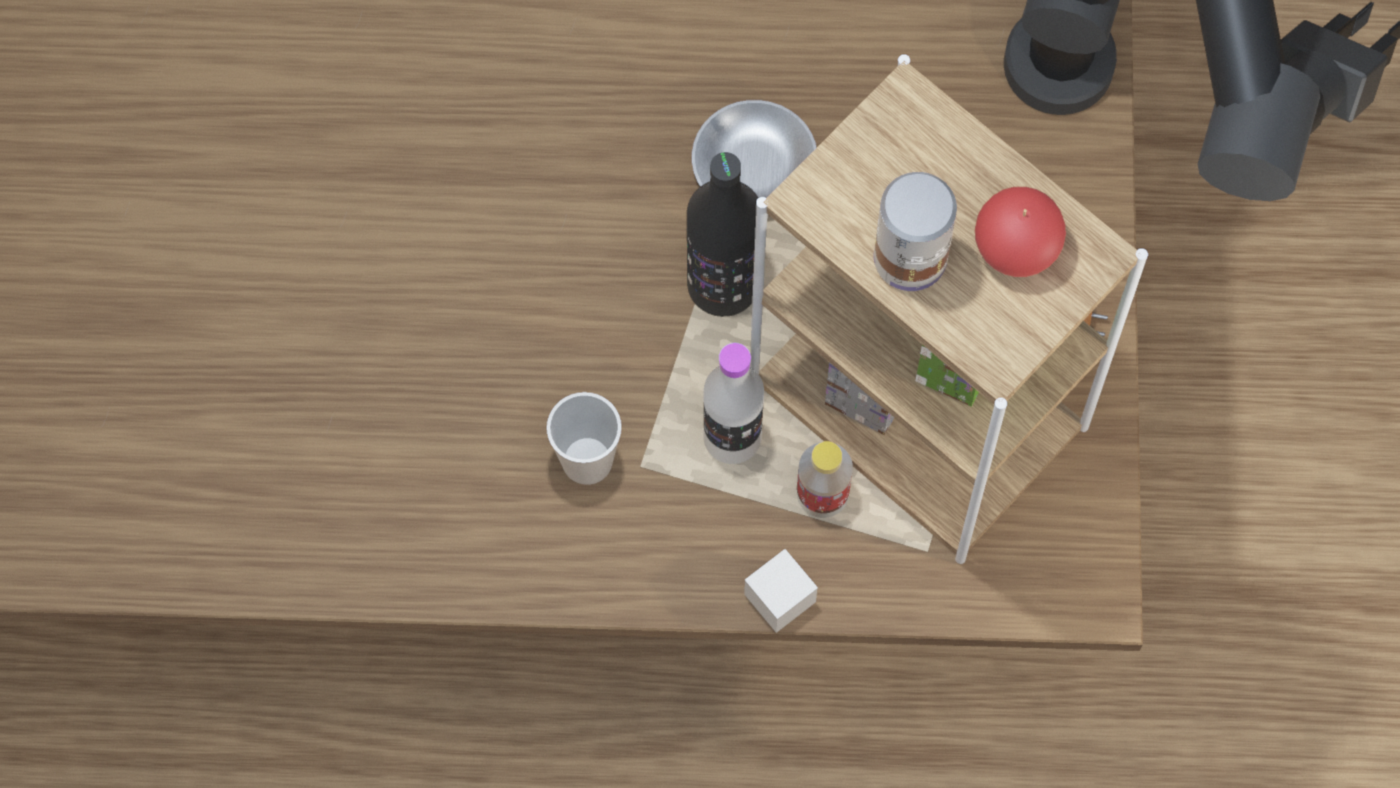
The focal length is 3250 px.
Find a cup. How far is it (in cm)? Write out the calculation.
Location: (584, 436)
Edge pixels: (568, 396), (607, 474)
Span in pixels = sqrt((607 - 568)^2 + (474 - 396)^2) = 87 px
Physical span ≈ 8.8 cm
Distance from the camera = focal length * physical span / span in pixels = 3250 * 8.8 / 87 = 328.7 cm
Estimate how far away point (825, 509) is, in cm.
329.0
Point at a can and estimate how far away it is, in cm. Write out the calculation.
Location: (914, 231)
Edge pixels: (877, 225), (951, 237)
Span in pixels = sqrt((951 - 877)^2 + (237 - 225)^2) = 75 px
Physical span ≈ 6.5 cm
Distance from the camera = focal length * physical span / span in pixels = 3250 * 6.5 / 75 = 281.7 cm
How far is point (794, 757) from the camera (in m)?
3.866
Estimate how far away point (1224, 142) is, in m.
2.923
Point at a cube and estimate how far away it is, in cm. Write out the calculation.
Location: (780, 590)
Edge pixels: (761, 567), (799, 613)
Span in pixels = sqrt((799 - 761)^2 + (613 - 567)^2) = 60 px
Physical span ≈ 6.0 cm
Distance from the camera = focal length * physical span / span in pixels = 3250 * 6.0 / 60 = 325.0 cm
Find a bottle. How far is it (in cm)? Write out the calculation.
Location: (722, 240)
Edge pixels: (687, 232), (754, 236)
Span in pixels = sqrt((754 - 687)^2 + (236 - 232)^2) = 67 px
Physical span ≈ 6.6 cm
Distance from the camera = focal length * physical span / span in pixels = 3250 * 6.6 / 67 = 320.1 cm
